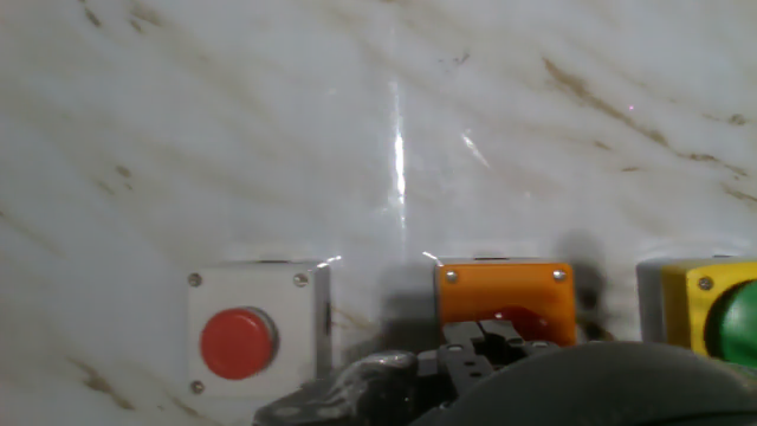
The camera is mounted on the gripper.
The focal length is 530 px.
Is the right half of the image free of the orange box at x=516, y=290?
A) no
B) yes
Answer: A) no
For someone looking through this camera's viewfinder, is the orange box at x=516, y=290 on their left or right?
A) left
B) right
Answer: B) right
